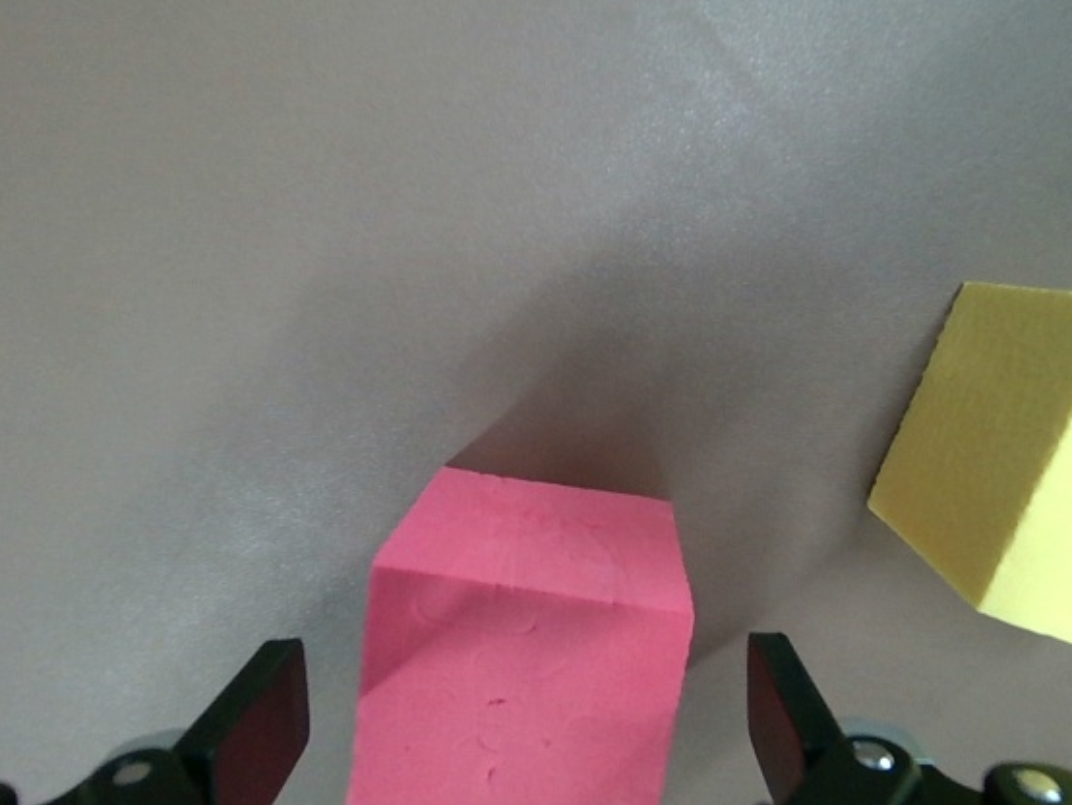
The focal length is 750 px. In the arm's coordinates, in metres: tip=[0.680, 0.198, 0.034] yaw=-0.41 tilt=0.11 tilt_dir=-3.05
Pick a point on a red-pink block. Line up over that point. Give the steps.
Red-pink block: at (523, 674)
Going straight down, the gripper lands at: (528, 649)
Error right in the picture ≈ 0.002 m
Error up in the picture ≈ 0.007 m, ignoring height (the point only appears below the landing spot because of the viewpoint)
Picture right, in the arm's axes = (cos(yaw), sin(yaw)) = (cos(-0.41), sin(-0.41)) = (0.917, -0.399)
Picture up, in the arm's axes = (-sin(yaw), cos(yaw)) = (0.399, 0.917)
Move = error right * picture right + error up * picture up = 0.002 * (0.917, -0.399) + 0.007 * (0.399, 0.917) = (0.005, 0.006) m
Target = tip + move = (0.680, 0.198) + (0.005, 0.006) = (0.685, 0.204) m
Distance to move = sqrt(0.005^2 + 0.006^2) = 0.008 m
Lined up to begin with (within 0.02 m)? 0.008 < 0.02, so yes
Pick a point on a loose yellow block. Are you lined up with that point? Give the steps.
Loose yellow block: at (1040, 478)
Going straight down, the gripper lands at: (528, 649)
Error right in the picture ≈ 0.095 m
Error up in the picture ≈ 0.046 m
Picture right, in the arm's axes = (cos(yaw), sin(yaw)) = (cos(-0.41), sin(-0.41)) = (0.917, -0.399)
Picture up, in the arm's axes = (-sin(yaw), cos(yaw)) = (0.399, 0.917)
Move = error right * picture right + error up * picture up = 0.095 * (0.917, -0.399) + 0.046 * (0.399, 0.917) = (0.105, 0.004) m
Target = tip + move = (0.680, 0.198) + (0.105, 0.004) = (0.785, 0.202) m
Distance to move = sqrt(0.105^2 + 0.004^2) = 0.105 m
Lined up (within 0.02 m)? 0.105 >= 0.02, so no
